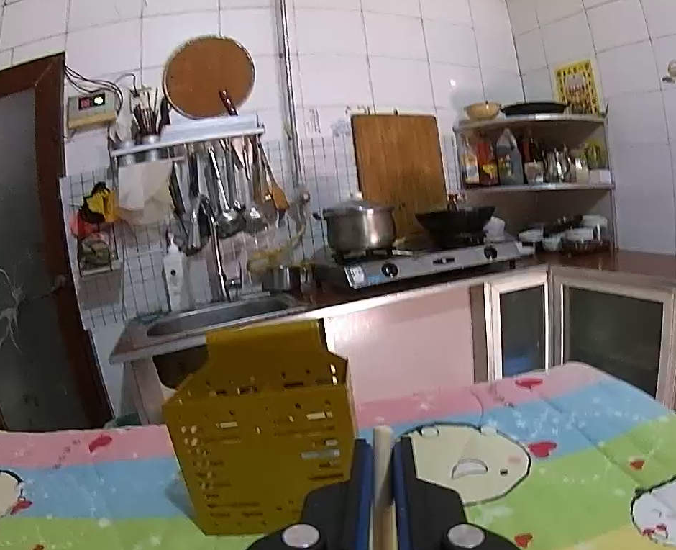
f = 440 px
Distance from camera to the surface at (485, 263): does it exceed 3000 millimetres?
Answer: Nope
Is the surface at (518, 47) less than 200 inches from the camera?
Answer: Yep
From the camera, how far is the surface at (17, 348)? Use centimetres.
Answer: Roughly 144.3 centimetres
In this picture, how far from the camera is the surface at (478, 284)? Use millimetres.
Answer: Roughly 1480 millimetres
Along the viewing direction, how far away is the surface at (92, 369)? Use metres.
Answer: Roughly 1.548 metres
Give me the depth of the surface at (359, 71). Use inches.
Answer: Roughly 73.6 inches
